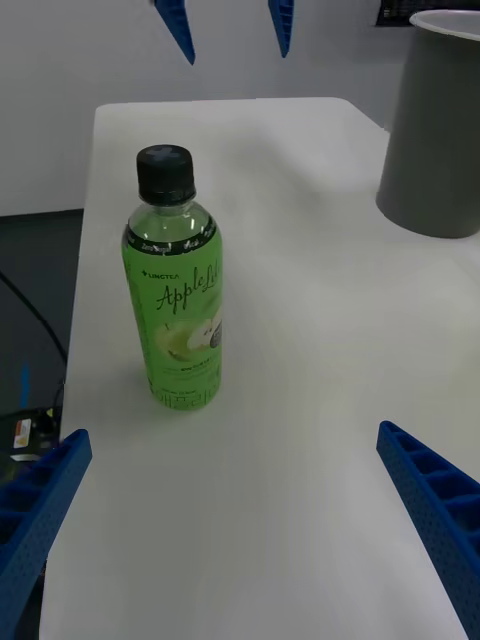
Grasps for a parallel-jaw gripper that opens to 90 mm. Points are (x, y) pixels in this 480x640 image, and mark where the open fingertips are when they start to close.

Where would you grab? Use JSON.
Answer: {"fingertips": [[120, 210], [215, 215]]}

